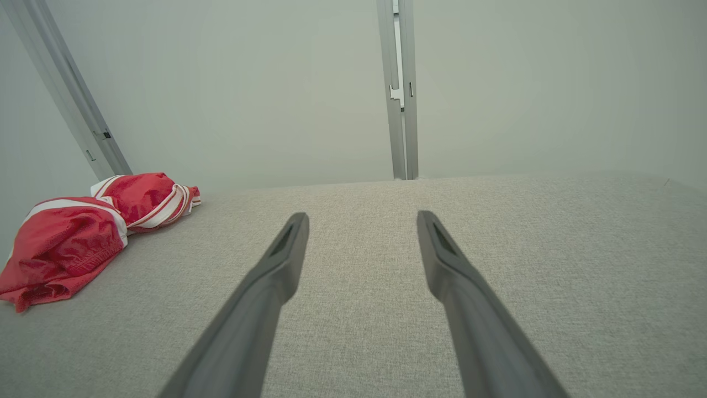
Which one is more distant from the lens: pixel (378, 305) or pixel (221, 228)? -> pixel (221, 228)
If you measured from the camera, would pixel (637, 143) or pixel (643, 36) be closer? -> pixel (643, 36)
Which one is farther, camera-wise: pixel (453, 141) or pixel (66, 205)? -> pixel (453, 141)
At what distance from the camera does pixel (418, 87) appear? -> 697 millimeters
